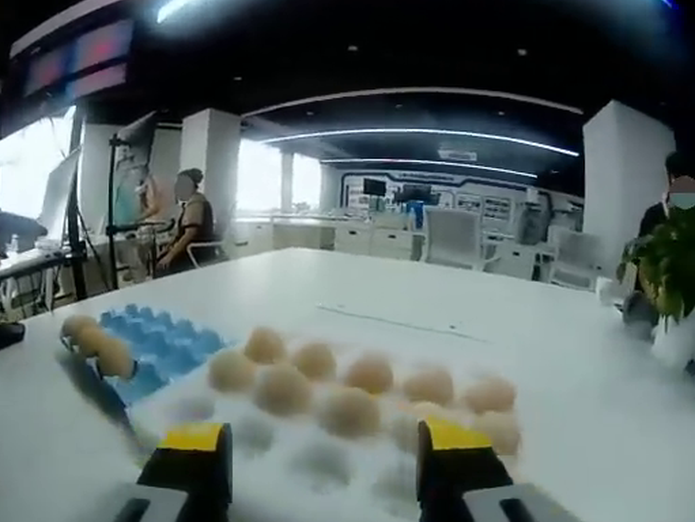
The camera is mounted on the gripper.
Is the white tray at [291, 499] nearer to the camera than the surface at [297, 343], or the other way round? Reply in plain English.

Comparing the surface at [297, 343] and the white tray at [291, 499], the smaller distance from the camera belongs to the white tray at [291, 499].

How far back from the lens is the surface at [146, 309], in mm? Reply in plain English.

The range from the camera to the surface at [146, 309] is 332 millimetres.

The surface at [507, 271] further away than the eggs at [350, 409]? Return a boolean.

True

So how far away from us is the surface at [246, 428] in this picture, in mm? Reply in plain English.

Judging by eye, the surface at [246, 428] is 158 millimetres from the camera.

